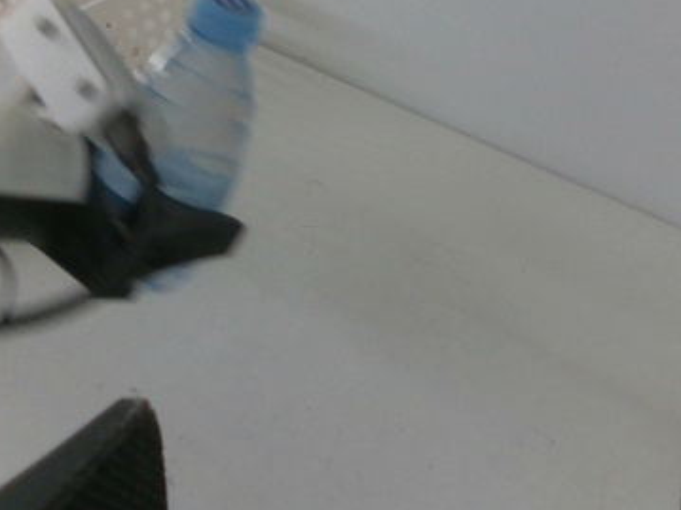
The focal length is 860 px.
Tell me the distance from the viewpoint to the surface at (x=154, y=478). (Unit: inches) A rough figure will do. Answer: 5 inches
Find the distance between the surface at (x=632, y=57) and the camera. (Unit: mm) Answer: 567 millimetres
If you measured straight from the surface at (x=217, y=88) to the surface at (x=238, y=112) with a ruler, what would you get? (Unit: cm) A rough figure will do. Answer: 2 centimetres
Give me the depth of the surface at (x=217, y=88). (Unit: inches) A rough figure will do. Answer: 16 inches
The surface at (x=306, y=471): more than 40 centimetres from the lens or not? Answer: yes
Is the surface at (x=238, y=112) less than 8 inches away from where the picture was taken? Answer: no
